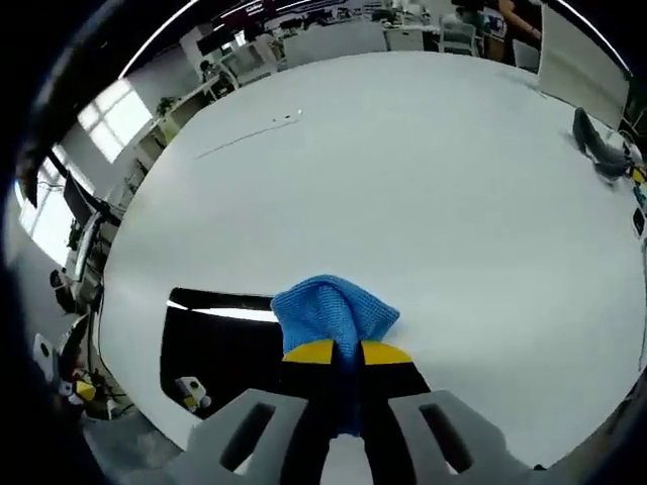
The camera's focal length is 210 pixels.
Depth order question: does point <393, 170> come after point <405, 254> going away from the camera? yes
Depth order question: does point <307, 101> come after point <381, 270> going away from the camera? yes
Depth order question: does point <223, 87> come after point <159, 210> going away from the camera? yes
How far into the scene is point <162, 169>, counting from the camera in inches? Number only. 18.5
